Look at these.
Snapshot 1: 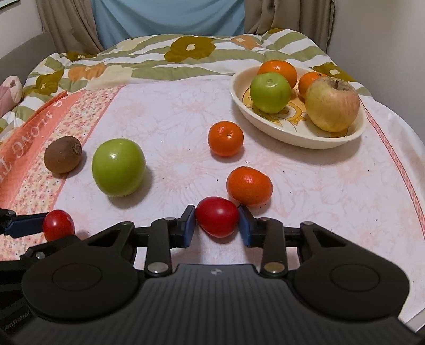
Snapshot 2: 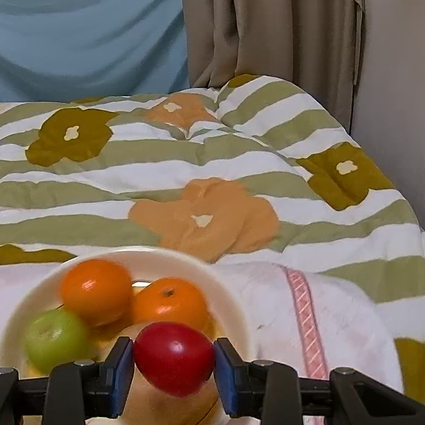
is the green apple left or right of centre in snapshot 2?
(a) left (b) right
a
